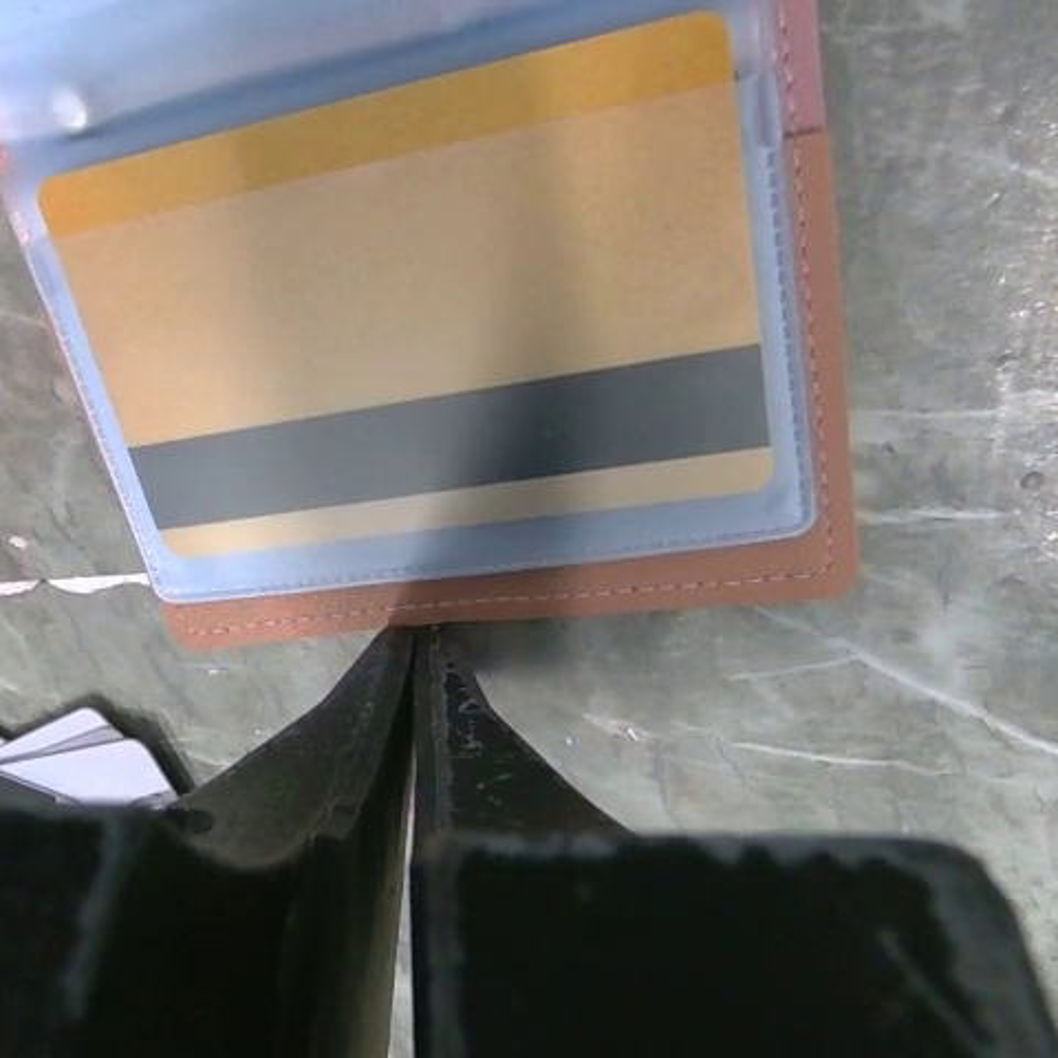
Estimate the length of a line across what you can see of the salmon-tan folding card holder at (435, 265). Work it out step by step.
Actual size ≈ 9.8 cm
Edges: (58, 324), (835, 262)
Apparent size = sqrt((835 - 58)^2 + (324 - 262)^2) = 779 px
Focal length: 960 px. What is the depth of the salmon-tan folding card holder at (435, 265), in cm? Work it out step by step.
Depth = focal length * actual size / apparent size = 960 * 9.8 / 779 = 12.1 cm
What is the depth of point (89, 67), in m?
0.112
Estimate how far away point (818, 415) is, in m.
0.117
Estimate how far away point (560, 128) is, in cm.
10.5
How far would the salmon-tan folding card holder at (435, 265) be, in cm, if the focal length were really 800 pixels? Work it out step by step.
Depth = focal length * actual size / apparent size = 800 * 9.8 / 779 = 10.1 cm
